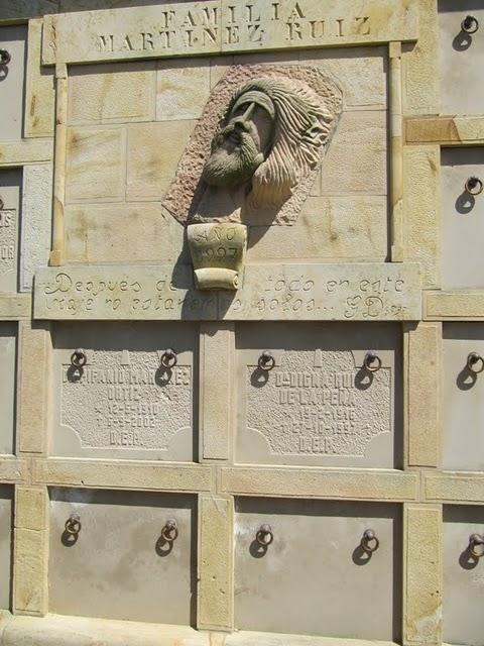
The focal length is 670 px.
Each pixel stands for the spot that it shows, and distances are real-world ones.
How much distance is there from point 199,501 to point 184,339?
4.00ft

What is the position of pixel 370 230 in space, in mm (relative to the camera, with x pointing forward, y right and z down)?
(4910, 942, -676)

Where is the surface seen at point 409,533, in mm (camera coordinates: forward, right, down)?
(4766, 1194, 1495)

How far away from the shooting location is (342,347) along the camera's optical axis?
4973 mm

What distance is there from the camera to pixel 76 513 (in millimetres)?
5238

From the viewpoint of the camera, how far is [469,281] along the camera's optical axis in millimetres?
4840

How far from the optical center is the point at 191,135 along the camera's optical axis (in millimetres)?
5145

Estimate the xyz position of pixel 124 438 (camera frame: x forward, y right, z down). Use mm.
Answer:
(5211, -913, 898)

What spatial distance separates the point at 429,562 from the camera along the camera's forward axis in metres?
4.73

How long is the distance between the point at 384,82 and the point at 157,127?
5.72 ft

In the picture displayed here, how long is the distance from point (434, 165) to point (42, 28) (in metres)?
3.25

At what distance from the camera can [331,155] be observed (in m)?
4.98

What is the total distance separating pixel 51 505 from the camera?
17.3ft

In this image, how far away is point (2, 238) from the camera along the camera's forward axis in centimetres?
545

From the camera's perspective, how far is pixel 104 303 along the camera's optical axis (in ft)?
17.0

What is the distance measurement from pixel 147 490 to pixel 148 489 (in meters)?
0.01

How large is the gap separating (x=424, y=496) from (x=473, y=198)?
2.17 metres

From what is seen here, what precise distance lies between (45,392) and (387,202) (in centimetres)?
299
